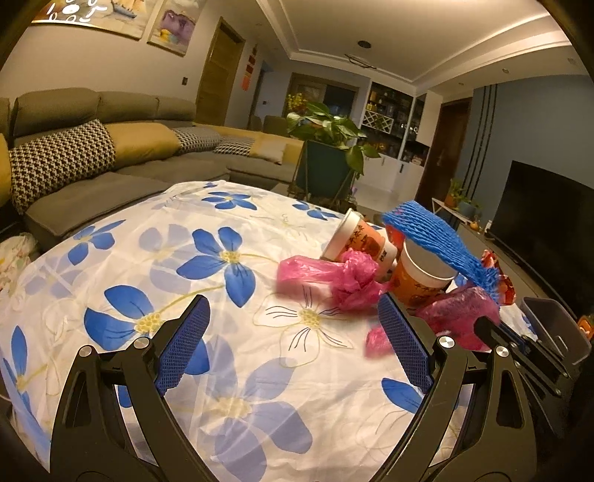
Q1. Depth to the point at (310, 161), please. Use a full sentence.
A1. The range from the camera to the point at (310, 161) is 2.0 ft.

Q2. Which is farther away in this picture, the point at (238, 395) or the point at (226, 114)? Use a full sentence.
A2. Out of the point at (238, 395) and the point at (226, 114), the one further from the camera is the point at (226, 114).

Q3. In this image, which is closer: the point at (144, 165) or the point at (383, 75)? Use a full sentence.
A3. Between the point at (144, 165) and the point at (383, 75), the one more in the foreground is the point at (144, 165).

